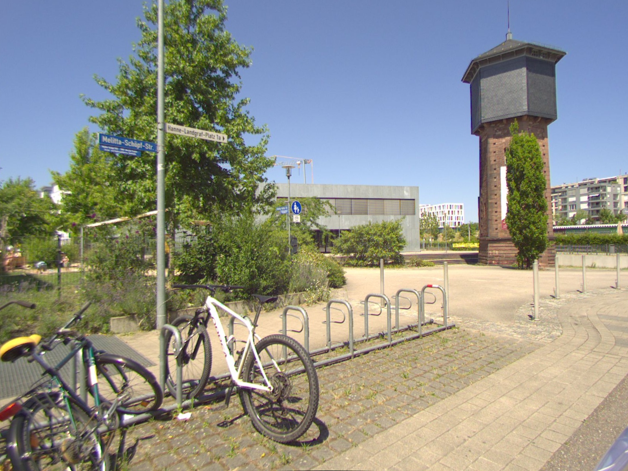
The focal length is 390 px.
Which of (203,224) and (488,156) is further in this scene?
(488,156)

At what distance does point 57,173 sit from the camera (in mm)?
26509

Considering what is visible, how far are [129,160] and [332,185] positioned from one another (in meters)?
38.2

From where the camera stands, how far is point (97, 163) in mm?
10031

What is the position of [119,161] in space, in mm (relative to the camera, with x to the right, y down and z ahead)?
(-5034, -1862, 10303)

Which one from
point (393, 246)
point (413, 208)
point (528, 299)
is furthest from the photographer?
point (413, 208)

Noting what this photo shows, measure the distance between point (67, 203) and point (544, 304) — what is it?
2819 centimetres

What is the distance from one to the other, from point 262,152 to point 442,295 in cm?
652

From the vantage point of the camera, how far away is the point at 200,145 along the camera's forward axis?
9.81 m

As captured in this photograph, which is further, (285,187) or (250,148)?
(285,187)

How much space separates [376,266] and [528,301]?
43.3 feet

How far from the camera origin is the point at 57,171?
26524mm

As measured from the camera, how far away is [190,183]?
33.6ft

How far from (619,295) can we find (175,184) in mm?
11259

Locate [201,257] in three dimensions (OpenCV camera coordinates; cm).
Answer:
(-227, 43, 799)

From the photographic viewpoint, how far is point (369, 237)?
76.5 feet

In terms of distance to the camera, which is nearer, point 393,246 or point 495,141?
point 393,246

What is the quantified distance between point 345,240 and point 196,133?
1669cm

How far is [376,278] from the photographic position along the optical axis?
1487 cm

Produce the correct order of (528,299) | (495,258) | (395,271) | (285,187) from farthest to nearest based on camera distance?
(285,187)
(495,258)
(395,271)
(528,299)

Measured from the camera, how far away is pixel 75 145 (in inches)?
1060

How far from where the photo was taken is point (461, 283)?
1211cm

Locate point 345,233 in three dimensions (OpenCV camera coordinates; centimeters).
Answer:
(192, -11, 2324)
